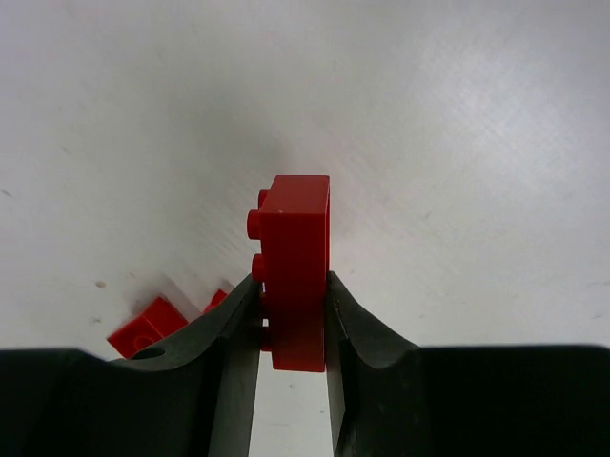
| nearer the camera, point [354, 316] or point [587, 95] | point [354, 316] |
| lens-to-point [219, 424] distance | 7cm |
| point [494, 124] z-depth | 16cm |
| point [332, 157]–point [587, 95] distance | 11cm |
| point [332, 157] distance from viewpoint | 18cm |
